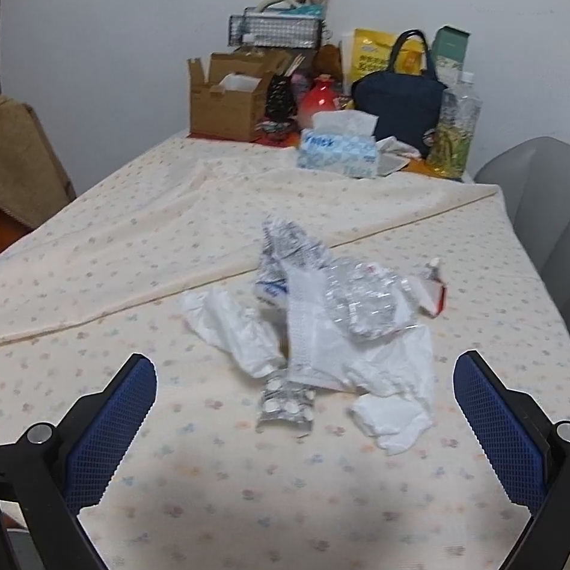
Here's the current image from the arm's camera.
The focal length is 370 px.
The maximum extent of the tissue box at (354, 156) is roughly 13.5 cm.
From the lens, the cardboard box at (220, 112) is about 72.6 cm away.
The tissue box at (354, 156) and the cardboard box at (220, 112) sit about 31.6 cm from each other.
